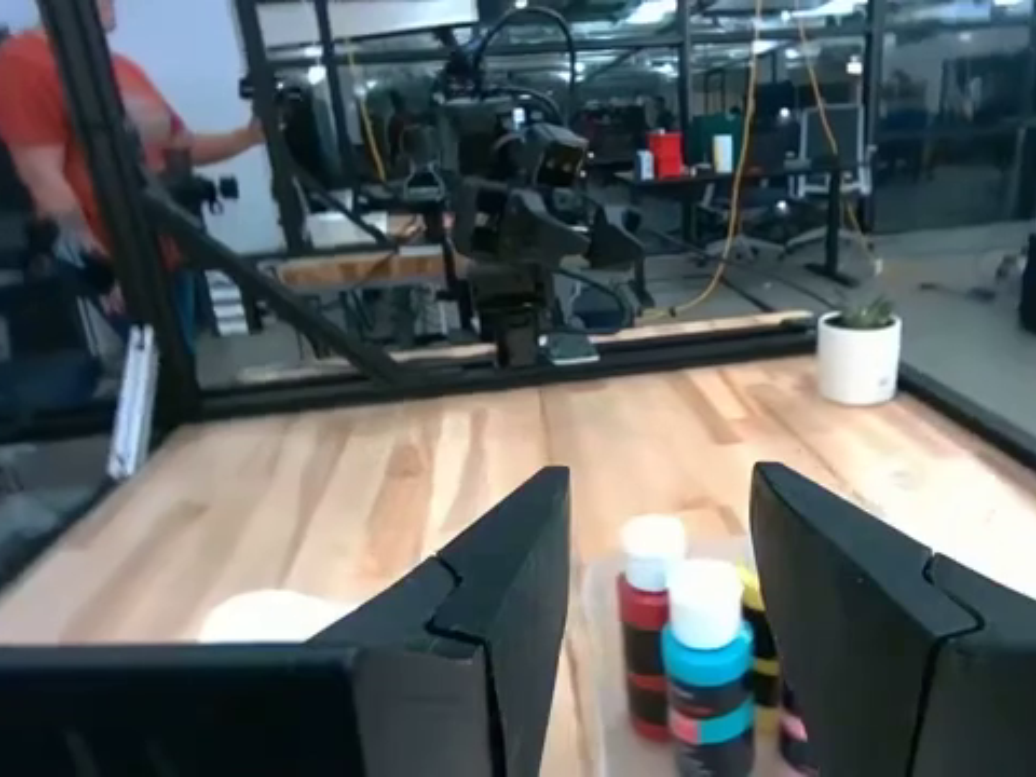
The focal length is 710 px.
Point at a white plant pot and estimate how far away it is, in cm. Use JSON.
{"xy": [857, 352], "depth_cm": 65.4}
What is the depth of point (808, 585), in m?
0.08
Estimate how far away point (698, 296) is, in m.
4.38
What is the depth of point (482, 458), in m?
0.61
